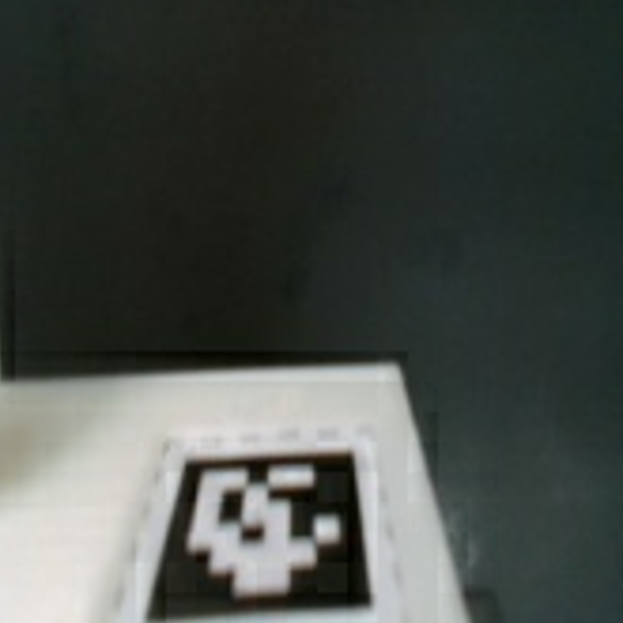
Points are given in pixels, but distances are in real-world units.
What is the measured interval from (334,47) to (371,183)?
0.019m

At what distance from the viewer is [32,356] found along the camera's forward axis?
137mm

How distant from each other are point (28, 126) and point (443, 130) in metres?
0.090

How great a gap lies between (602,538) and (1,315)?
148mm

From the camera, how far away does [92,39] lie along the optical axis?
127 mm

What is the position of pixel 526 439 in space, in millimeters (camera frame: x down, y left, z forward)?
(18, -53, 146)

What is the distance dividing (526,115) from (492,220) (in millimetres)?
15

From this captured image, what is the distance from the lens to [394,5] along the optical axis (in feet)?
0.423

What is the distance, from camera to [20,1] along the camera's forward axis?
0.412ft

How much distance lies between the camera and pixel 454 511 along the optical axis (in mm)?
148

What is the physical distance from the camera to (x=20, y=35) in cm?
12.6

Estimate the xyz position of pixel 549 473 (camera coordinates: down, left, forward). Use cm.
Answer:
(2.3, -5.9, 14.8)

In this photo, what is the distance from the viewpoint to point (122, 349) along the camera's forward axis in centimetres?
13.7

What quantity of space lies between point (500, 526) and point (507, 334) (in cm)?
2.8

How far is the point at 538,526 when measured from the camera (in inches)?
5.89

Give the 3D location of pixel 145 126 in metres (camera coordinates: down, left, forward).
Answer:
(-0.023, 0.036, 0.130)

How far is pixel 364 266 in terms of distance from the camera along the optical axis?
137 mm

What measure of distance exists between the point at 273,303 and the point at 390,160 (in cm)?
3.2
